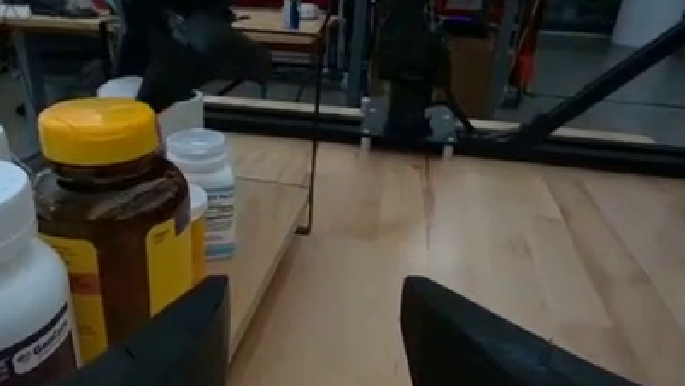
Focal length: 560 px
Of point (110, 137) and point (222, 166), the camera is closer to point (110, 137).
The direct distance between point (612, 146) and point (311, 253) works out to 50cm.
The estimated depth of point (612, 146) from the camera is 78cm.
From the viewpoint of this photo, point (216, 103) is 83cm away.
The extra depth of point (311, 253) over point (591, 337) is 7cm.
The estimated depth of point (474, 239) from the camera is 54cm.
